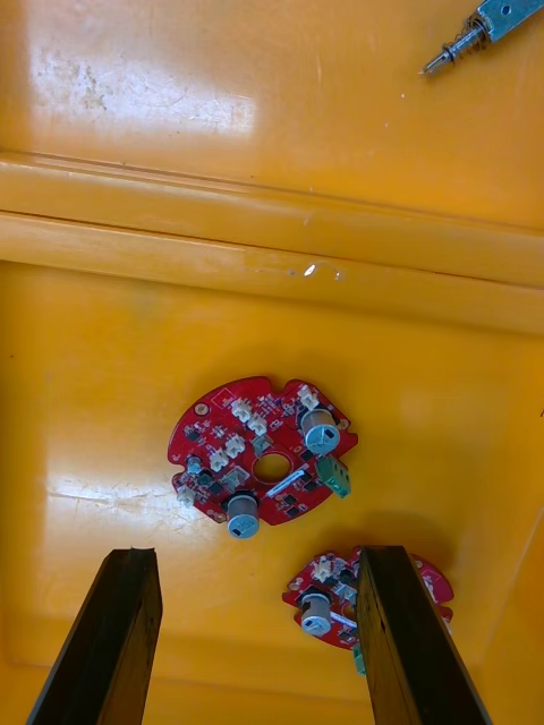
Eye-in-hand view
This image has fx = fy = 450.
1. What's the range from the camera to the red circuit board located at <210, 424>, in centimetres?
Roughly 21.4 centimetres from the viewpoint.
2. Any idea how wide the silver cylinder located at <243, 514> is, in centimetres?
roughly 1.5 centimetres
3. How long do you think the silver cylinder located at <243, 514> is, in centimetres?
Estimated 2.1 centimetres.
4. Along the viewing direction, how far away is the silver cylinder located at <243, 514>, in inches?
It's roughly 8.7 inches from the lens.
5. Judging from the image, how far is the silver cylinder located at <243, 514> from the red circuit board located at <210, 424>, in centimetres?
My estimate is 4.9 centimetres.
